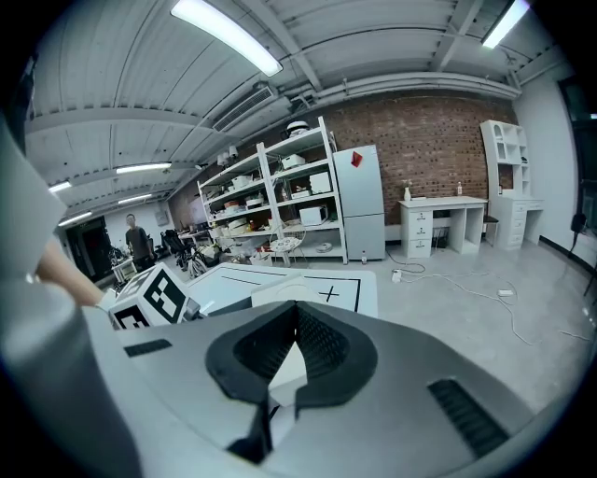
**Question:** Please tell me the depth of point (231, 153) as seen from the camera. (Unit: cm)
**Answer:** 220.8 cm

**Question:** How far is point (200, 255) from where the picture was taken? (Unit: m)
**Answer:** 2.859 m

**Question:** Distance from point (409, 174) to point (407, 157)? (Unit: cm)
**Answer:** 26.1 cm

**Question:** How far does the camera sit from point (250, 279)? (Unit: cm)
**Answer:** 54.3 cm

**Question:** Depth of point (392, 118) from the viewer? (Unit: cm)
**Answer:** 153.7 cm

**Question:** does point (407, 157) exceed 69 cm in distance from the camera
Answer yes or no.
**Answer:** yes

